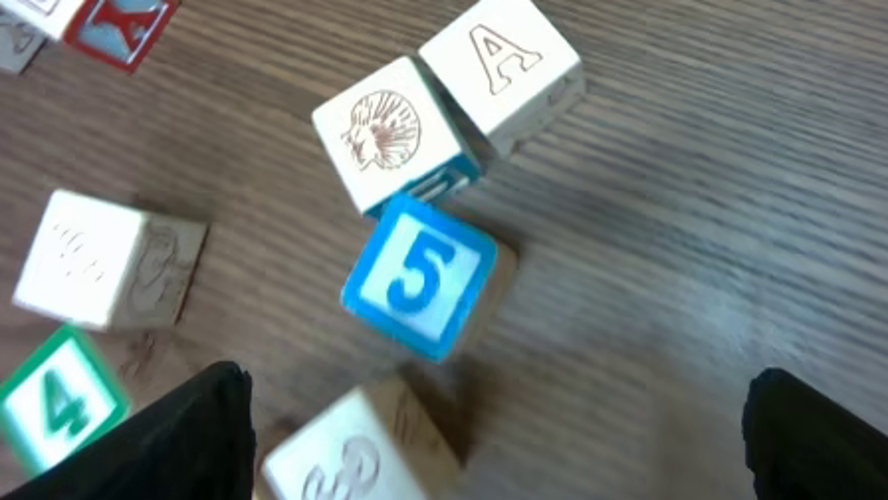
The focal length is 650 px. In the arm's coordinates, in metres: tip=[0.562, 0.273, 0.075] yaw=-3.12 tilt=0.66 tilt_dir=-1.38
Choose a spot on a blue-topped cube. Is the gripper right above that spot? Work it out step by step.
Blue-topped cube: at (429, 278)
Where the gripper would land: (552, 359)
Offset right in the image ≈ -0.027 m
Offset up in the image ≈ 0.021 m
Image right, in the arm's axes = (cos(yaw), sin(yaw)) = (cos(-3.12), sin(-3.12)) = (-1.000, -0.022)
Image up, in the arm's axes = (-sin(yaw), cos(yaw)) = (0.022, -1.000)
Move = offset right * image right + offset up * image up = -0.027 * (-1.000, -0.022) + 0.021 * (0.022, -1.000) = (0.027, -0.020) m
New position = tip + move = (0.562, 0.273) + (0.027, -0.020) = (0.589, 0.253) m
Distance to move = sqrt(0.027^2 + (-0.020)^2) = 0.034 m
Lined up (within 0.02 m)? 0.034 >= 0.02, so no
